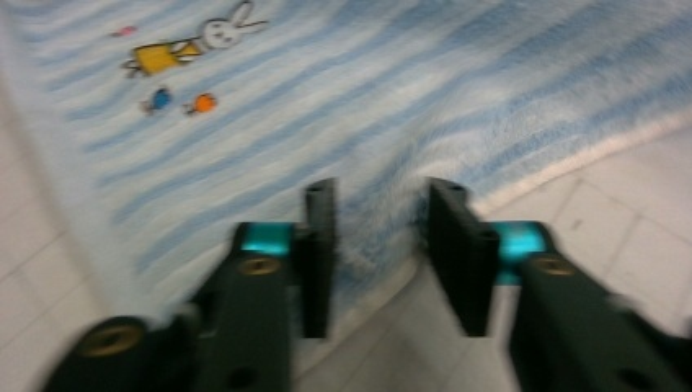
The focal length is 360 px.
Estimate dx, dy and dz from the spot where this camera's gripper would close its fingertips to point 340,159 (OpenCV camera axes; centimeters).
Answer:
(-1.0, -1.8, -0.3)

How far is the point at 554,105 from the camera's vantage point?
12.1 cm

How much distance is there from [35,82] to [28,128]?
0.025 metres

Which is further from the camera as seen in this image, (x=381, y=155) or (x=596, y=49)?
(x=596, y=49)

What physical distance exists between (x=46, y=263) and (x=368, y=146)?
106 mm

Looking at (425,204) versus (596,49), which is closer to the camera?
(425,204)

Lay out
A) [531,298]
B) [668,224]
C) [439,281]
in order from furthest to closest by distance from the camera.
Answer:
1. [668,224]
2. [439,281]
3. [531,298]

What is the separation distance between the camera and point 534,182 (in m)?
0.105

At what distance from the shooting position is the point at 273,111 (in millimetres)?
135

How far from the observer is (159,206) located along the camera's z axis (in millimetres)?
118

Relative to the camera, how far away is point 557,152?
122mm

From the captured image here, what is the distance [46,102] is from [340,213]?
0.430 ft

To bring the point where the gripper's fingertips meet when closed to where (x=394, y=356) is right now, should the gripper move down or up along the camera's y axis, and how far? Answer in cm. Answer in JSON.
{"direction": "down", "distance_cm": 3.7}

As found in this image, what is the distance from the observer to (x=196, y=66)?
0.480 feet

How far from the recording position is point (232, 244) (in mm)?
76

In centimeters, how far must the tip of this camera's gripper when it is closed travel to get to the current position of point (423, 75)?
5.7

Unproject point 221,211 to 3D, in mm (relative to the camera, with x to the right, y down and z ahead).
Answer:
(-36, 5, 101)

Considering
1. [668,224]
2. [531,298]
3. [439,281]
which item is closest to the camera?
[531,298]

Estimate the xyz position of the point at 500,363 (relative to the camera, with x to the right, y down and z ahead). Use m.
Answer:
(0.040, 0.043, 0.090)

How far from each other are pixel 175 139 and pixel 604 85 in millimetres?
163

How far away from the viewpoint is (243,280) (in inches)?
2.48

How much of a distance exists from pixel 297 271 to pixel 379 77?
0.085 m

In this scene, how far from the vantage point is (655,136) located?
126mm

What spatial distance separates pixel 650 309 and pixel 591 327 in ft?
0.217

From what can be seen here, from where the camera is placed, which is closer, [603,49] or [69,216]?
[69,216]

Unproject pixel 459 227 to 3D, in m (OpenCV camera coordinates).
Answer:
(0.025, 0.007, 0.077)

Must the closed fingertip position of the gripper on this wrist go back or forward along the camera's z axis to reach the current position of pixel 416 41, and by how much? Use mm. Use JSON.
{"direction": "forward", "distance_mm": 32}
